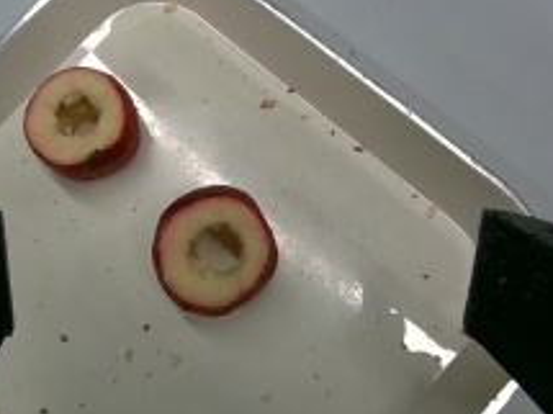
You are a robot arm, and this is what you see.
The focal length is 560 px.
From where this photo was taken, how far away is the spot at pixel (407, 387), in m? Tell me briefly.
About 0.143 metres.

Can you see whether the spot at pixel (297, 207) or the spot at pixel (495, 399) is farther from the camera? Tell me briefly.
The spot at pixel (297, 207).

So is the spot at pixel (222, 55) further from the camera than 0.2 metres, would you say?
no

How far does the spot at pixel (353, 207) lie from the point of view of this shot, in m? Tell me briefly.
That's 0.152 metres.

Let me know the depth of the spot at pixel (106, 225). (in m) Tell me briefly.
Maybe 0.149 metres.

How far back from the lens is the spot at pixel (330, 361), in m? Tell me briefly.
Close to 0.143 metres.

